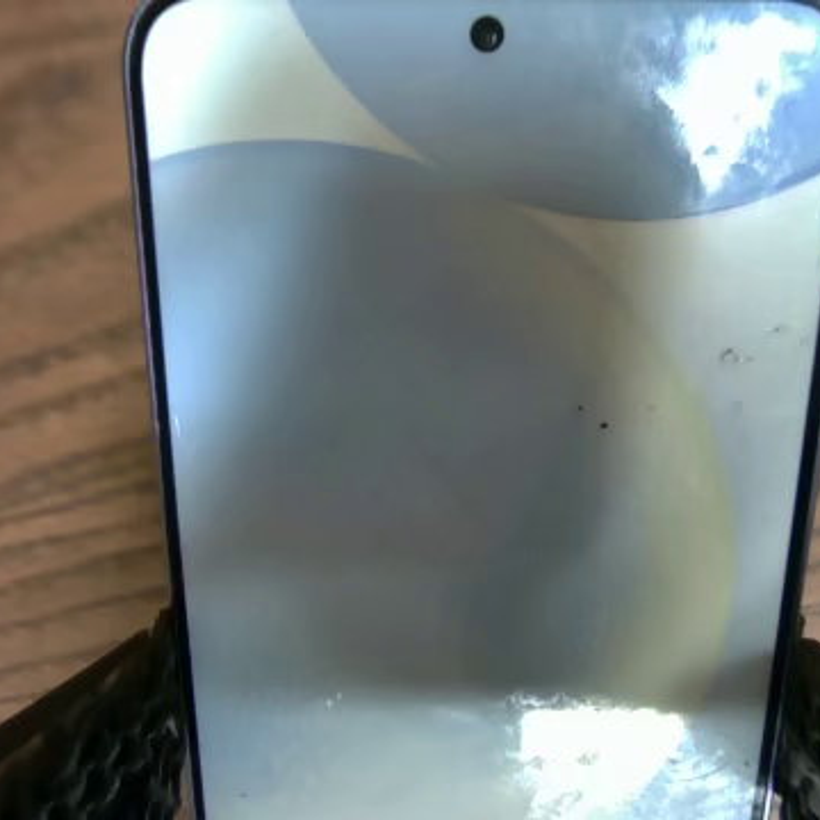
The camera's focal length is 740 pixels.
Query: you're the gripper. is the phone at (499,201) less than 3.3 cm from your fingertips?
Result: no
